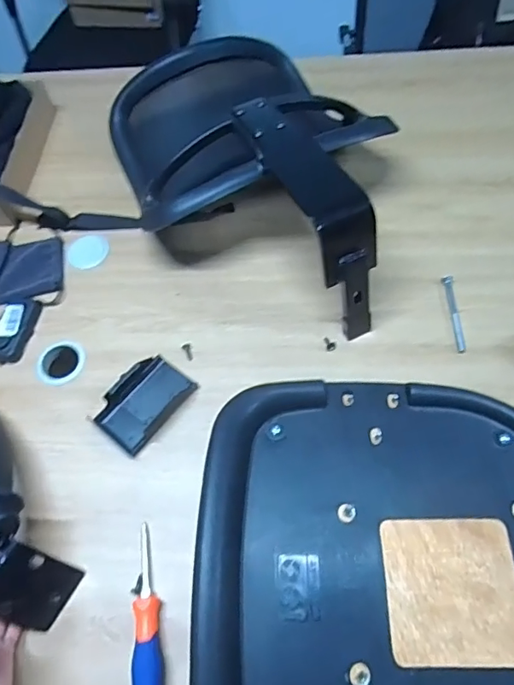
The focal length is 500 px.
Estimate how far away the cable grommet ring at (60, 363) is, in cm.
71.4
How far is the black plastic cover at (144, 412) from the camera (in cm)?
66.1
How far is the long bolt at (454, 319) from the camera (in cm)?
70.0
